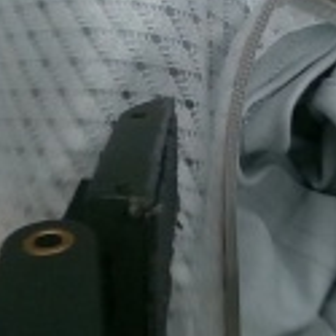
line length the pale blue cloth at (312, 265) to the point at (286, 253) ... 0.8 cm
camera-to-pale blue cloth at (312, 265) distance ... 16.6 cm
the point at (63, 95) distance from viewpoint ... 14.5 cm
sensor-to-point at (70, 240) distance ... 7.2 cm
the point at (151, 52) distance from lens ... 14.3 cm
